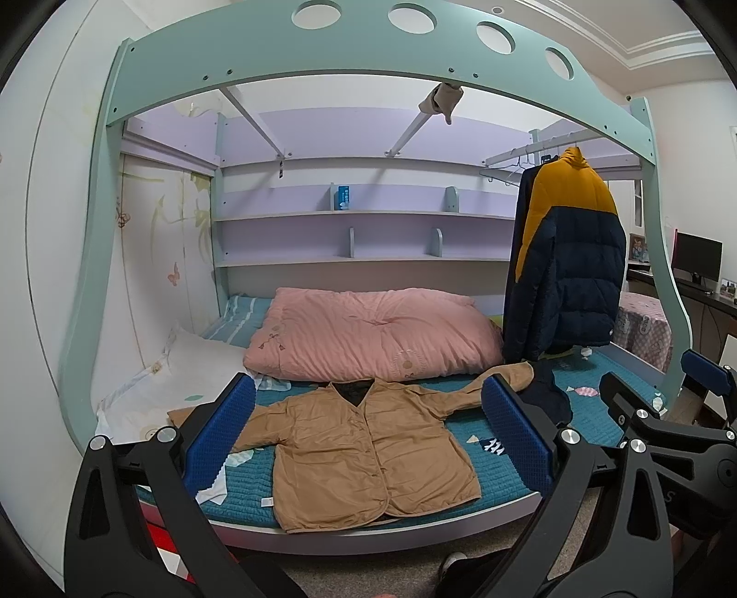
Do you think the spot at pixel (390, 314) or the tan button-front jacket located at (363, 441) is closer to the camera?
The tan button-front jacket located at (363, 441) is nearer.
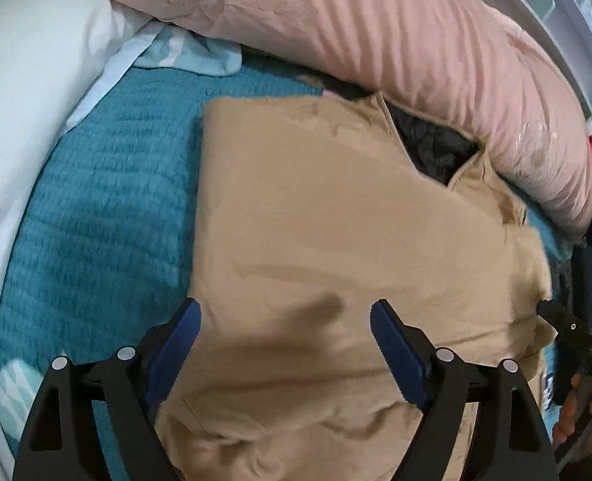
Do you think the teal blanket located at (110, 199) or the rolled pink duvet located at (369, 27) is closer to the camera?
The teal blanket is nearer.
